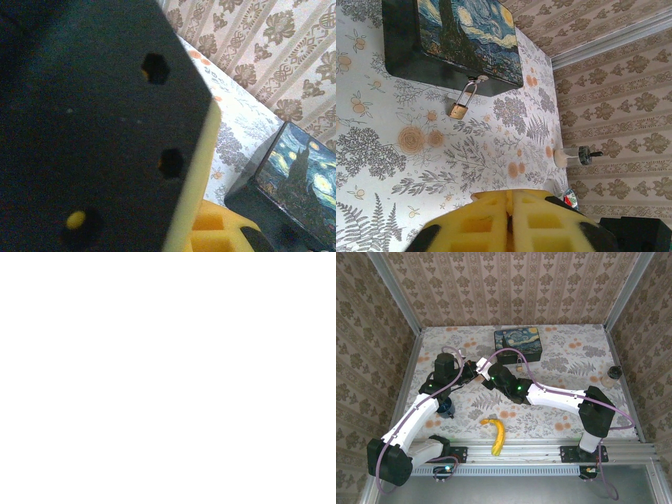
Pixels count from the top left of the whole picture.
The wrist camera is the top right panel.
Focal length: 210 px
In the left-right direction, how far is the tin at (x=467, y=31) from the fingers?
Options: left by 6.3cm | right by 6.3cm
left by 6.3cm
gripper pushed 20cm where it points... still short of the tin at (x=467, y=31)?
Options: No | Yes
Yes
